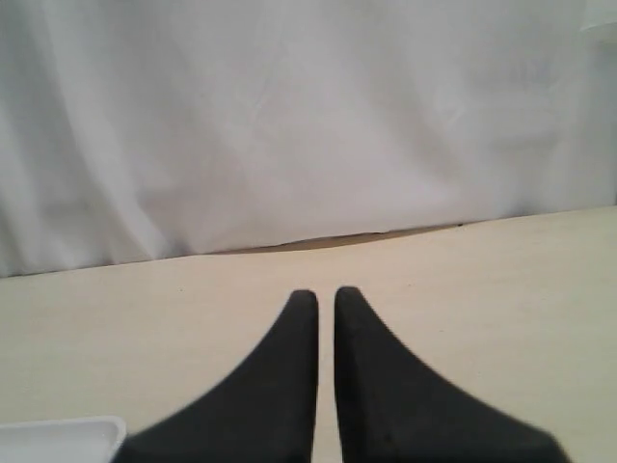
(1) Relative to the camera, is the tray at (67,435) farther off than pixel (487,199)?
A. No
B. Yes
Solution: A
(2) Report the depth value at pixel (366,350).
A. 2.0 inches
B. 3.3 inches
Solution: B
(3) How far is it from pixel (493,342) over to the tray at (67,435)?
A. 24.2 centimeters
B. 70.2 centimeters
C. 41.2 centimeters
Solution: C
